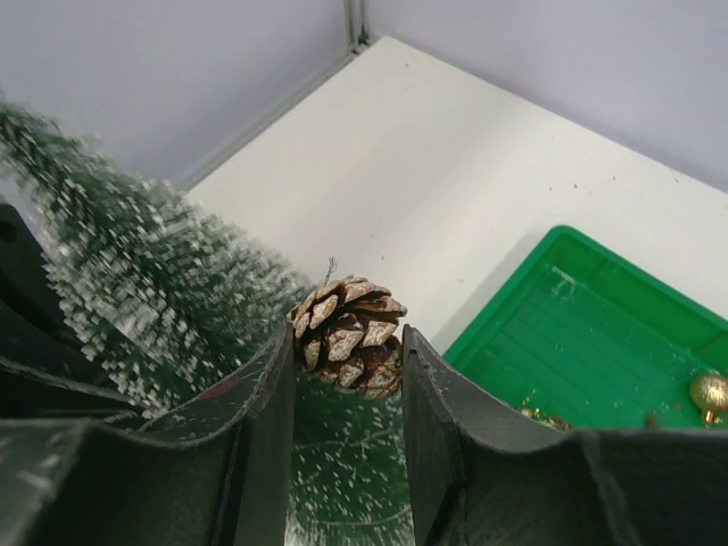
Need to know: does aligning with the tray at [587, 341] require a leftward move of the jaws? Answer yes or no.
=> No
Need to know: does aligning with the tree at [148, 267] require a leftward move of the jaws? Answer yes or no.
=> Yes
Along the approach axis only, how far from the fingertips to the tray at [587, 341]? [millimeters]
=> Roughly 173 millimeters ahead of the tips.
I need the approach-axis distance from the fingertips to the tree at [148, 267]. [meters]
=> It's 0.012 meters.
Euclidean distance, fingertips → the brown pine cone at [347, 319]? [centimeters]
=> Estimated at 1.6 centimeters.
